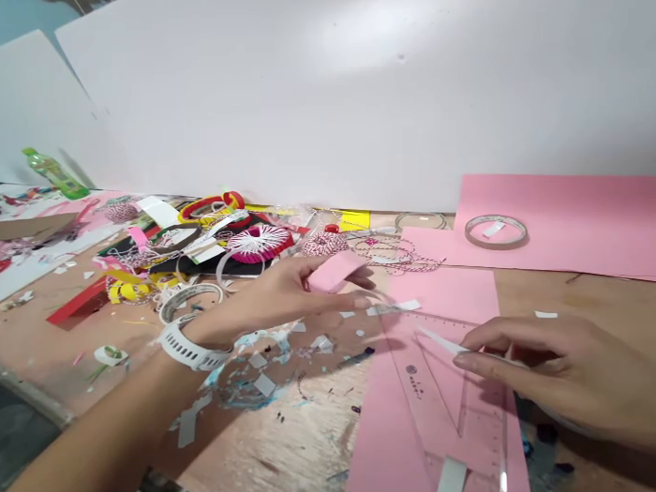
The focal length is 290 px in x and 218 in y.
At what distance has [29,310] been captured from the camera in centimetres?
51.3

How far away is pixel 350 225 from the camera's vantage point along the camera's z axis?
0.528m

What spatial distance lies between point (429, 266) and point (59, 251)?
2.579ft

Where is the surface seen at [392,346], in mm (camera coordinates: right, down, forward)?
(71, 142, 333)

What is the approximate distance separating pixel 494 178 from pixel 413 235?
16.7 centimetres

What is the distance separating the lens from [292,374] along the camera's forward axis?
0.331 m

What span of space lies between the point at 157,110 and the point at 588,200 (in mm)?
1175

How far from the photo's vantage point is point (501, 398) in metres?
0.274

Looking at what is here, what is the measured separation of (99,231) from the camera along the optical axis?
2.341 feet

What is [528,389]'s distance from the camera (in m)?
0.206

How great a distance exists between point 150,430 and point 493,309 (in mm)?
362

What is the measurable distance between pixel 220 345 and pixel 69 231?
743mm

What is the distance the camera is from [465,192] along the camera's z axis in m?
0.456

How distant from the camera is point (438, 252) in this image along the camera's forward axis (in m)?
0.434

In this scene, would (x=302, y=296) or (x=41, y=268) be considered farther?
(x=41, y=268)

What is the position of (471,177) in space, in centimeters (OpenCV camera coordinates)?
(22.5, -14.3, 44.4)

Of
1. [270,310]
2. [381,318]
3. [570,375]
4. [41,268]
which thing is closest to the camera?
[570,375]

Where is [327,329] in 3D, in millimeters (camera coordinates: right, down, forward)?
(0, 132, 368)

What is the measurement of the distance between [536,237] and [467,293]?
163mm

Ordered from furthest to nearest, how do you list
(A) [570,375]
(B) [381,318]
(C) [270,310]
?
1. (B) [381,318]
2. (C) [270,310]
3. (A) [570,375]

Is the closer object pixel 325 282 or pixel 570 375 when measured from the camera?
pixel 570 375

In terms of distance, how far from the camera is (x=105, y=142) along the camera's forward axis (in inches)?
39.74

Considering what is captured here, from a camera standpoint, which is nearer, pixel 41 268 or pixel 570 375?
pixel 570 375
